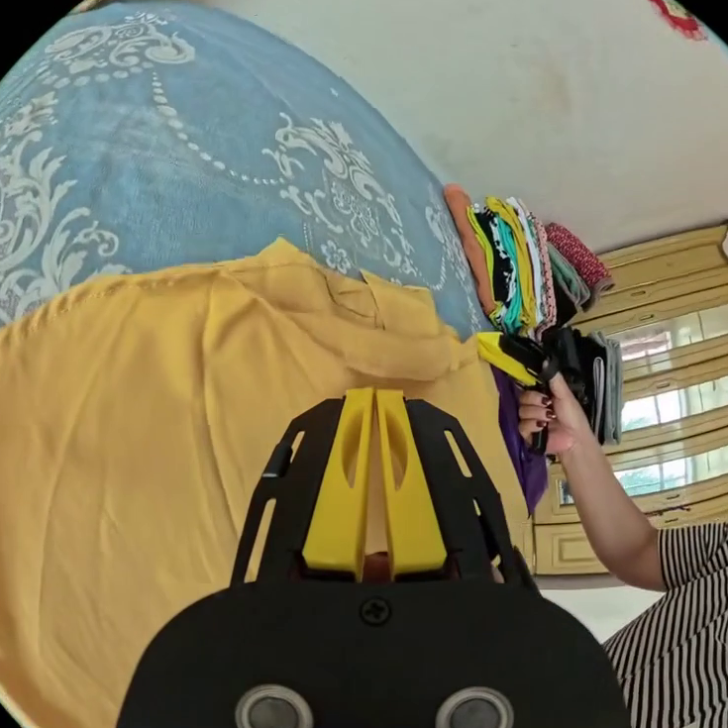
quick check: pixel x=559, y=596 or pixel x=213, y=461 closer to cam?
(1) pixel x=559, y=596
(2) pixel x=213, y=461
2
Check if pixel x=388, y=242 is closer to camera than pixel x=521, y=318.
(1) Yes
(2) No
1
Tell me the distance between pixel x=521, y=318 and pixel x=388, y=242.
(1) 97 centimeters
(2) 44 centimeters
2
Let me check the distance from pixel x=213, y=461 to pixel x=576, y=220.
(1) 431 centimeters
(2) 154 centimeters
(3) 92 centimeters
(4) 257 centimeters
2
